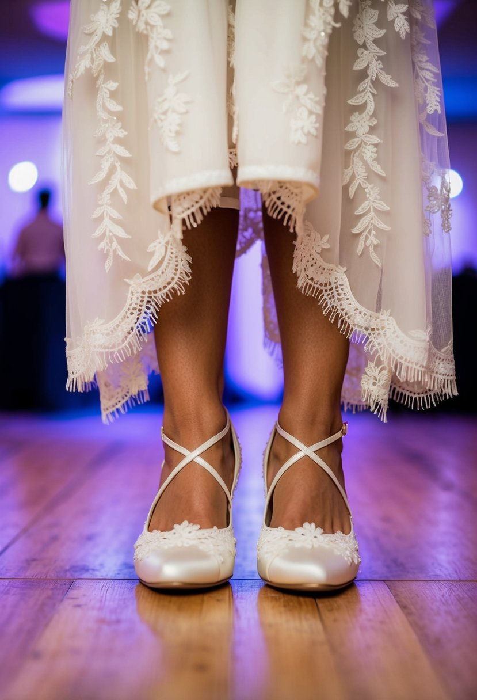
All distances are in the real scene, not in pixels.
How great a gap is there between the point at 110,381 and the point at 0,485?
534 millimetres

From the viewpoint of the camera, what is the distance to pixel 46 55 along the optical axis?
176 inches

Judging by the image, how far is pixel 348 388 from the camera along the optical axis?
875 millimetres

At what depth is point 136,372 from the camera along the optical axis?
0.79 m

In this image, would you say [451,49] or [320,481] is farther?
[451,49]

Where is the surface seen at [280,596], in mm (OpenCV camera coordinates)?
(39, 229, 605)

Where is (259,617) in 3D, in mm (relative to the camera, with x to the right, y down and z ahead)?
(18, 225, 549)

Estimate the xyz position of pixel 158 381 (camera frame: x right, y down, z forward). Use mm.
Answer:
(-480, 188, 3904)

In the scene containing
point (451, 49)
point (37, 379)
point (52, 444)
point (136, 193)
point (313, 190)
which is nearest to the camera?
point (313, 190)

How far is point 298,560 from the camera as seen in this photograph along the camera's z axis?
61cm

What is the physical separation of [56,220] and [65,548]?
455 cm

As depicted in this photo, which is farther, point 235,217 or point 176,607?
point 235,217

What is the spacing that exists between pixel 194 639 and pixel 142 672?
66 mm

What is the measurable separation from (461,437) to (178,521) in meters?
1.77

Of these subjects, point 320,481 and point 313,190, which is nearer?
point 313,190

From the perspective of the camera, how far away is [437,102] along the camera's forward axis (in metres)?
0.72

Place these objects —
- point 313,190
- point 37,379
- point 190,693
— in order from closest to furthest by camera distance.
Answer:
point 190,693 → point 313,190 → point 37,379

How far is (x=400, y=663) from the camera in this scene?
457mm

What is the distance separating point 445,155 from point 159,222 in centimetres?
34

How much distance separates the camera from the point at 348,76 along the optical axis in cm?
67

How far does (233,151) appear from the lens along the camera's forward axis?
2.06ft

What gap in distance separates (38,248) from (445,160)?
3.78 meters

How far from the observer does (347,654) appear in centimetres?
47
